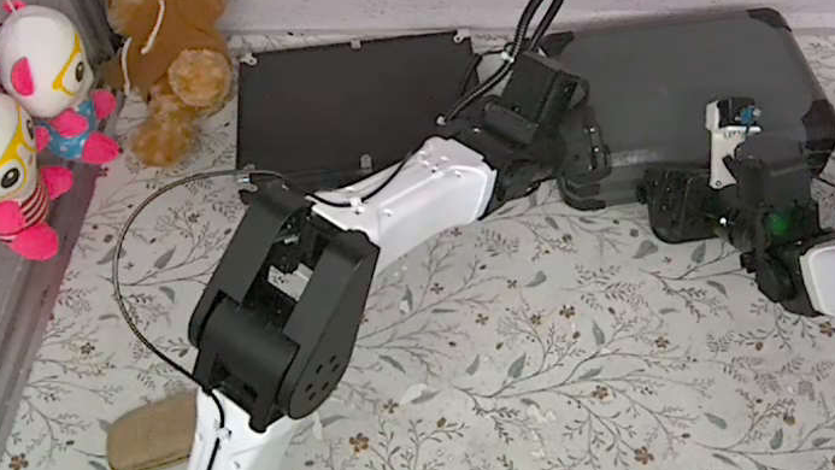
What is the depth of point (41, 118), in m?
0.952
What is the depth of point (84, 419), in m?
0.901
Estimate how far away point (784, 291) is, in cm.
75.8
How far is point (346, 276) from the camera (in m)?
0.557
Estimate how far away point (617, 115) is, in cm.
103.3
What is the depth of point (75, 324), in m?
0.966
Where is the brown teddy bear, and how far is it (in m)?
(169, 23), 1.118 m
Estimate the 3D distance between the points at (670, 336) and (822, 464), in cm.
18.7
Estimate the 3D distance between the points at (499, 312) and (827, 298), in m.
0.373
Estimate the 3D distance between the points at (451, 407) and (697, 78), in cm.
47.1
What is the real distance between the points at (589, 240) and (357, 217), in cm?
48.6
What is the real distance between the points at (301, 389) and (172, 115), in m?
0.587
